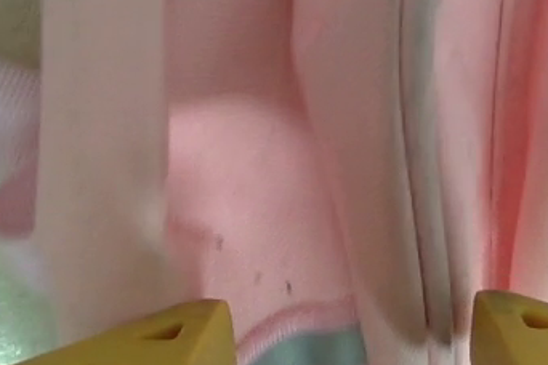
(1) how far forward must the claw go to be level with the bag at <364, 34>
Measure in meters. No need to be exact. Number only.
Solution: 0.02
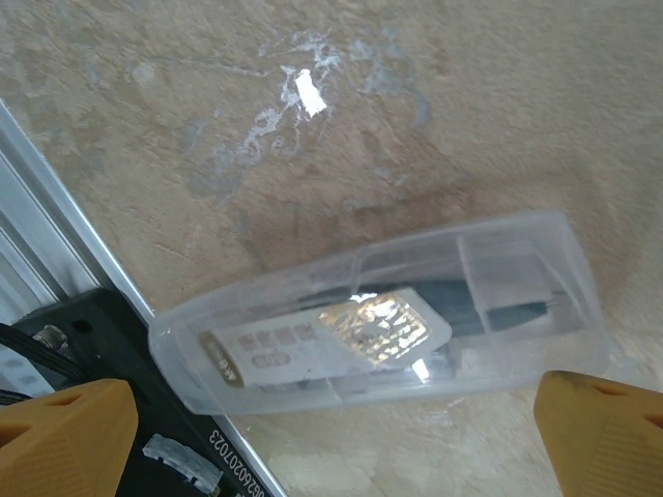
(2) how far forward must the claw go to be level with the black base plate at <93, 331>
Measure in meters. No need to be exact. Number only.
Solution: 0.06
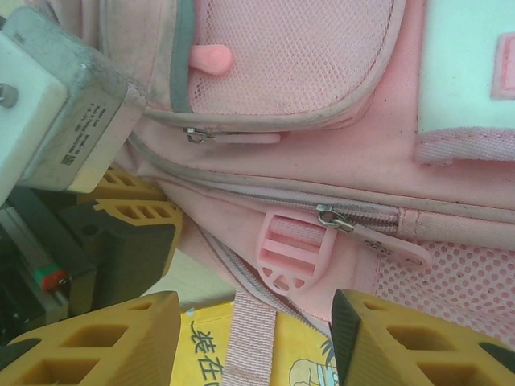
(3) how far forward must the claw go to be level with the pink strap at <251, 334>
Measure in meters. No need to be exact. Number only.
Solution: 0.05
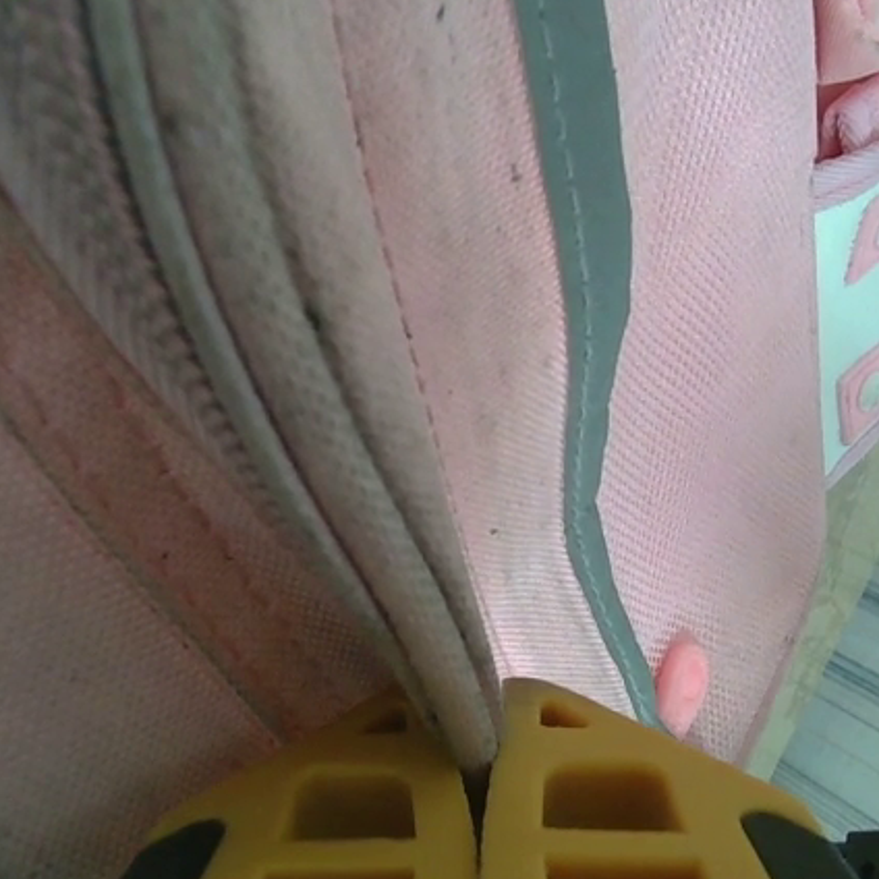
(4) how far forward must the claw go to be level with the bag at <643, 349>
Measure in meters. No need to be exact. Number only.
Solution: 0.06
